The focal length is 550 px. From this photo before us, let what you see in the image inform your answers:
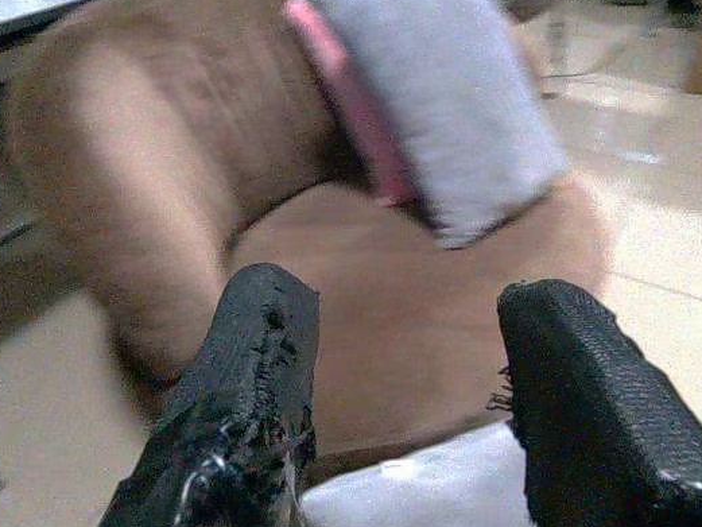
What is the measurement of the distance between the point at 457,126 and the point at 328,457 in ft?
1.43

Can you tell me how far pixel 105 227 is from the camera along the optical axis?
581 millimetres

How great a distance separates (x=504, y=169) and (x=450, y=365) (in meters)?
0.28

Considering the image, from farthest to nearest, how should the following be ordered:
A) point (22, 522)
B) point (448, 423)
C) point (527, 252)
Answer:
point (22, 522), point (527, 252), point (448, 423)

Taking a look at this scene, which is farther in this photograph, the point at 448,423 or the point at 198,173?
the point at 198,173

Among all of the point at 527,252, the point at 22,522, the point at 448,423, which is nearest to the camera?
the point at 448,423

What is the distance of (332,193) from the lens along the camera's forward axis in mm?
940

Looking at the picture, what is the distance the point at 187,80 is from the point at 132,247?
0.33 m

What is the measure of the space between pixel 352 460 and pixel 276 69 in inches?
24.07

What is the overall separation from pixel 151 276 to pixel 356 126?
43.0 cm

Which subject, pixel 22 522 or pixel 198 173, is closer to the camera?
pixel 198 173

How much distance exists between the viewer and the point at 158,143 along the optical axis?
711 millimetres

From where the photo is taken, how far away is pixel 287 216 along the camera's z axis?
911mm

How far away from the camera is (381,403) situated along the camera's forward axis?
23.92 inches

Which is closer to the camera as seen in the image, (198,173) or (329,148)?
(198,173)

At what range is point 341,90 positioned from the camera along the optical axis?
0.87m

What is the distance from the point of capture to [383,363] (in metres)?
0.63

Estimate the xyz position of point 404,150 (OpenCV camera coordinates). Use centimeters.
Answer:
(7.3, -15.4, 74.5)

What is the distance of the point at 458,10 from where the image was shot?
2.282ft

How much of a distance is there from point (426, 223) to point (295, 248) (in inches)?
7.87

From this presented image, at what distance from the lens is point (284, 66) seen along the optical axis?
893 mm

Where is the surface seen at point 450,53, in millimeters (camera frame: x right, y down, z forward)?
(128, -270, 694)

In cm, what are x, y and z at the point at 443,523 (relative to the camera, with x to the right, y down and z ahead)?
(9.0, 25.0, 53.6)
